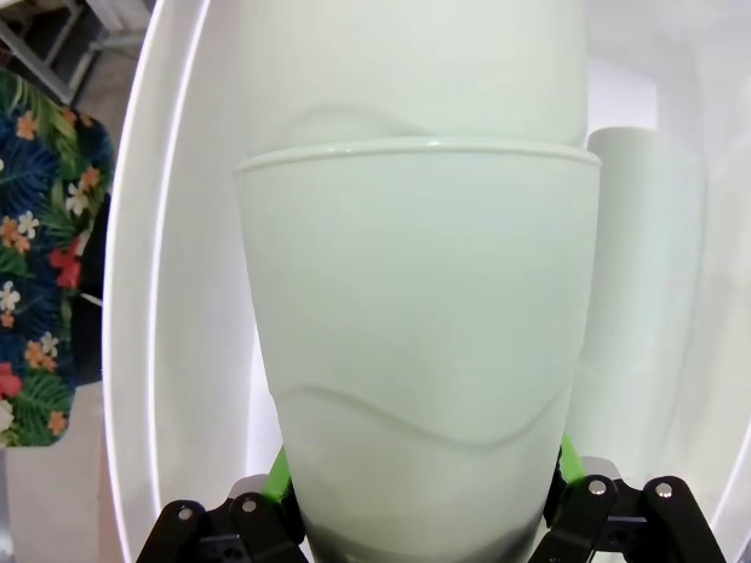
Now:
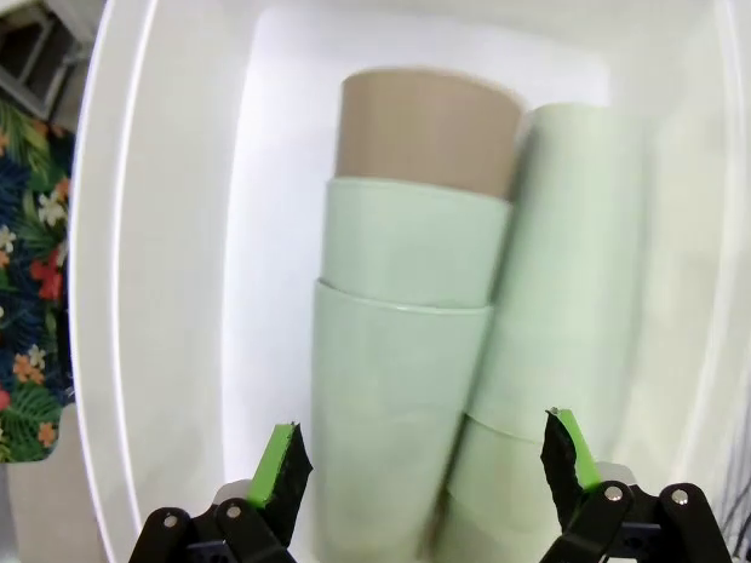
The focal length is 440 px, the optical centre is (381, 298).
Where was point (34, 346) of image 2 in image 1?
[47, 334]
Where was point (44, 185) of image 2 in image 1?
[72, 174]
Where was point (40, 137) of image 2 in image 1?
[69, 126]
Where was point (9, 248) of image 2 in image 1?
[30, 234]
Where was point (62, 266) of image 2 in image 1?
[82, 257]
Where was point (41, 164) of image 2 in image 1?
[69, 152]
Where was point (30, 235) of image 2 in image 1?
[54, 223]
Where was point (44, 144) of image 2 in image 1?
[72, 133]
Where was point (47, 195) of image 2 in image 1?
[75, 185]
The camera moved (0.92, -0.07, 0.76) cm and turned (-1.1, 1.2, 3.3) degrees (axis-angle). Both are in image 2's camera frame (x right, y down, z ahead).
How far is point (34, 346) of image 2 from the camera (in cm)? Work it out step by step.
Same point in image 1: (47, 334)
Lens distortion: too large to triangulate
Estimated depth: about 39.1 cm
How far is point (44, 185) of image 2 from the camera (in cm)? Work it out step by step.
Same point in image 1: (72, 174)
Lens distortion: too large to triangulate
Estimated depth: about 37.3 cm
